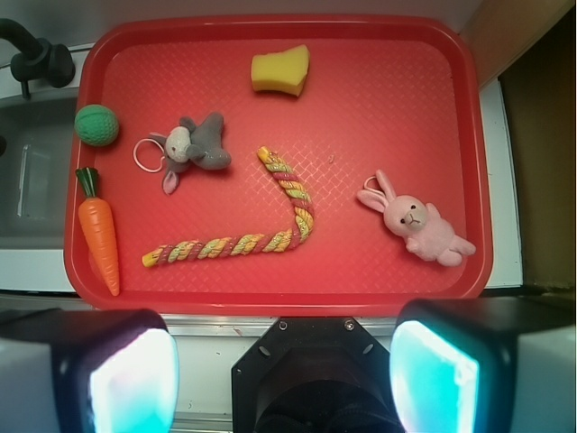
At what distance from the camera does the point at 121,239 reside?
295 mm

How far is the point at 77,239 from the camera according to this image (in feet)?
0.941

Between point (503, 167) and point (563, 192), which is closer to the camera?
point (563, 192)

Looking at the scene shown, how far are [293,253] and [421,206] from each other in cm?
12.1

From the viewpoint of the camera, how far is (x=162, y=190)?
0.297m

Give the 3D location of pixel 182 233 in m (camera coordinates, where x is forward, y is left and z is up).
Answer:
(0.292, 0.090, -0.012)

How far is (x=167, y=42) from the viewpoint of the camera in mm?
312

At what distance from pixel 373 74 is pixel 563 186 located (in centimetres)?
20.3

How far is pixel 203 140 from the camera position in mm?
266

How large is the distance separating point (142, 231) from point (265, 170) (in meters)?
0.137

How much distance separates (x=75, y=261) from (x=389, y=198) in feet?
1.011

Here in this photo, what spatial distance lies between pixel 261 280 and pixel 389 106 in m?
0.214

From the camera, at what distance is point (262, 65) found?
0.281m

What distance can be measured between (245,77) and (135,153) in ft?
0.453

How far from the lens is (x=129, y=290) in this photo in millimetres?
291

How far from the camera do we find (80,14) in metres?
0.291

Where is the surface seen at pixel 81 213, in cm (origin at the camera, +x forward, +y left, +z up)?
(27.7, 18.5, 0.7)

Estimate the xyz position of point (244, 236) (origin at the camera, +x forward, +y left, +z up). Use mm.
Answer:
(277, 27, -15)

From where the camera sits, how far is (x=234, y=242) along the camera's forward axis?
0.276 m

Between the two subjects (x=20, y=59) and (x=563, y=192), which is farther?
(x=20, y=59)
